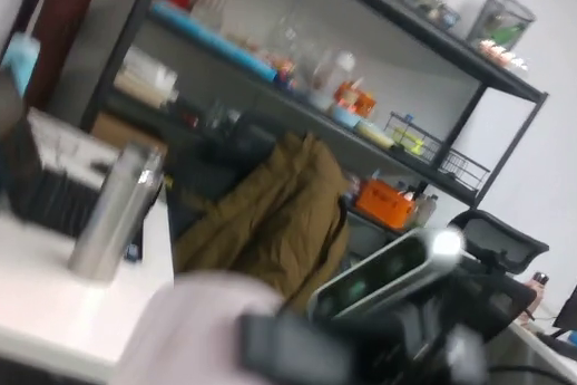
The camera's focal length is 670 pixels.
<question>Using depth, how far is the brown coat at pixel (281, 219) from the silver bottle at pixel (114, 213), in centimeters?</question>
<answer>~72.6 centimeters</answer>
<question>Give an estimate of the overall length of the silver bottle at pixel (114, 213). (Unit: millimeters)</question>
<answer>~252 millimeters</answer>
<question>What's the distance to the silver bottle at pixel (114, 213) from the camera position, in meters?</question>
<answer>~1.130 meters</answer>
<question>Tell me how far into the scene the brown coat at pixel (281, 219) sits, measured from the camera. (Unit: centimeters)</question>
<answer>~182.0 centimeters</answer>
